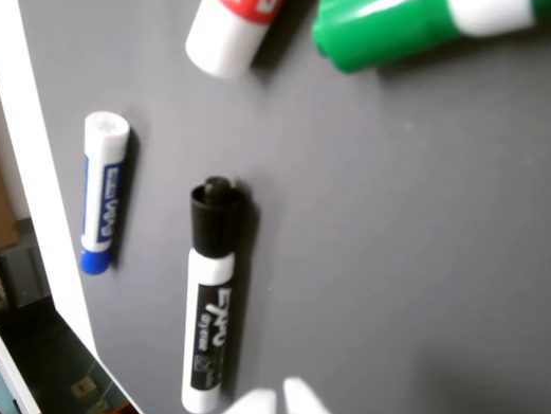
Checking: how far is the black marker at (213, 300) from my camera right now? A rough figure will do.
14 cm.
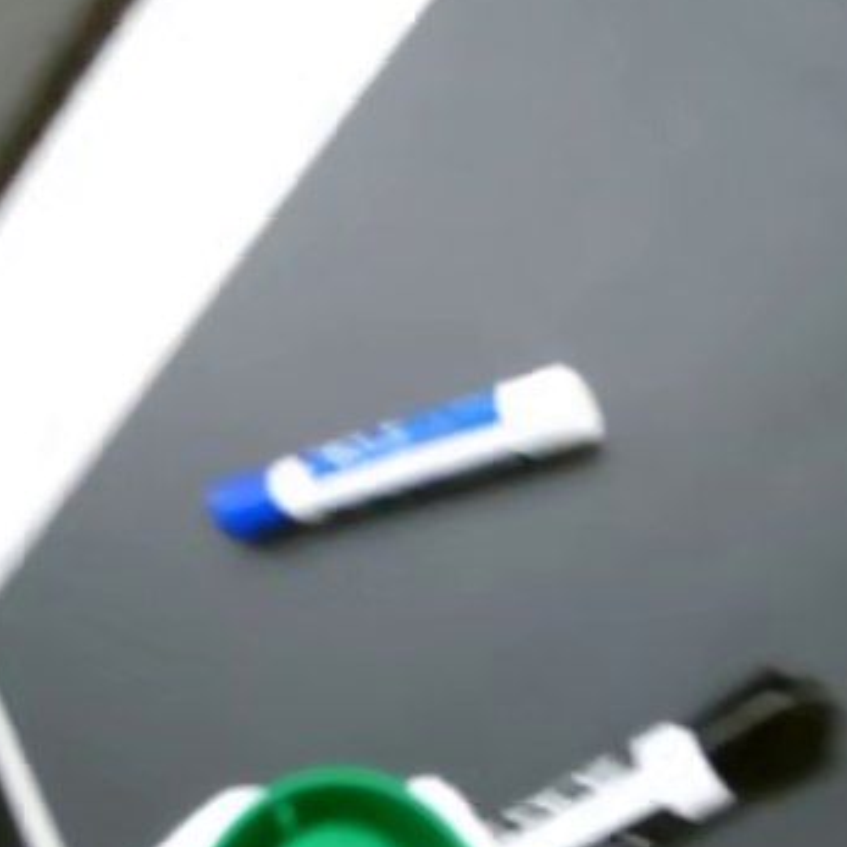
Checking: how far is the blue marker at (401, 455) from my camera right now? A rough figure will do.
24 cm.
